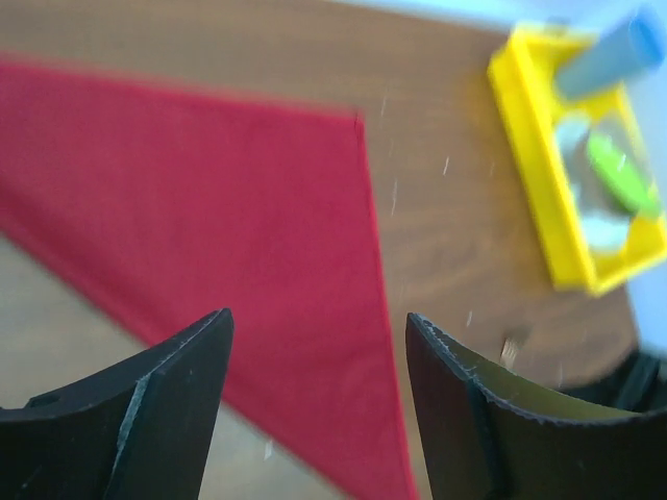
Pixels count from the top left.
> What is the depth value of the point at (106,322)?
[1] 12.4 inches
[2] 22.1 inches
1
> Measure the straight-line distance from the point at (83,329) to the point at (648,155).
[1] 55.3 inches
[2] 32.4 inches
2
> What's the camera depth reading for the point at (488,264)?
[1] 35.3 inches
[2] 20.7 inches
2
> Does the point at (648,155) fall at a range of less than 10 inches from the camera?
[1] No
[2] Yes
1
